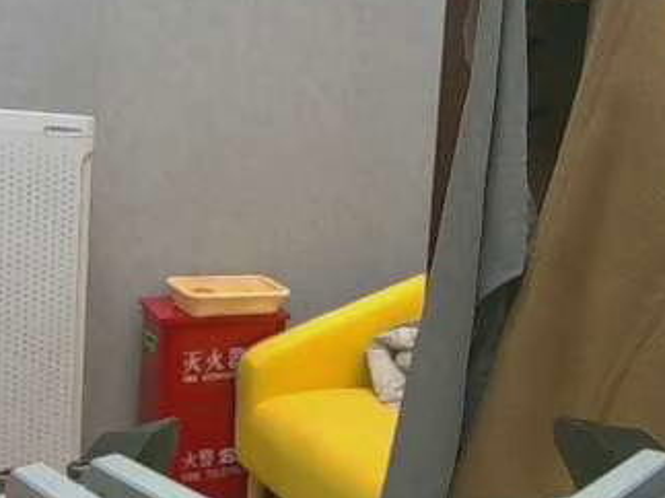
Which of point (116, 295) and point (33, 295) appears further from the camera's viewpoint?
point (116, 295)

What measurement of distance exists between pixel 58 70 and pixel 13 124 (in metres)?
0.449

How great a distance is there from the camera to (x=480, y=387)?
0.549m

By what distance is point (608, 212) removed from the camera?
1.731 feet

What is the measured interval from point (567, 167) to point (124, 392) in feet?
5.795

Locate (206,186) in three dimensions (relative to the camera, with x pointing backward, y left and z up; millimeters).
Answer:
(-2152, 333, 166)

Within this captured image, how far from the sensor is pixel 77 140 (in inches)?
62.57

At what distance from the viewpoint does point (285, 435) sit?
5.871 feet

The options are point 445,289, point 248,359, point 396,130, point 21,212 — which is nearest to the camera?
point 445,289

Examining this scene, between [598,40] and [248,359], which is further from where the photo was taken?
[248,359]

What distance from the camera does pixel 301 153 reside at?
227.9cm

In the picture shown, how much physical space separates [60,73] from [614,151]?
5.488 feet

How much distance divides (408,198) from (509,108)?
193.9 cm

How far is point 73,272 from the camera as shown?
5.308ft

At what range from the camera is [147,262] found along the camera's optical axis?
2.095 m

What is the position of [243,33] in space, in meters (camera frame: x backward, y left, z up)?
(-2.151, 0.235, 0.571)

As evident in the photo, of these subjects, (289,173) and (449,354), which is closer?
(449,354)

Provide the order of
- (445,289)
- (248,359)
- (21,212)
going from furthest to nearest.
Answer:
(248,359) → (21,212) → (445,289)

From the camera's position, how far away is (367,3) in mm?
2312

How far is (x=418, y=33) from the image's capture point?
2.409m

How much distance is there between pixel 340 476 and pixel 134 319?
0.766 meters

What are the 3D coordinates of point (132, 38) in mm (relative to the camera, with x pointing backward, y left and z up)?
(-2010, 496, 525)

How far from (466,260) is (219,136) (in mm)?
1711
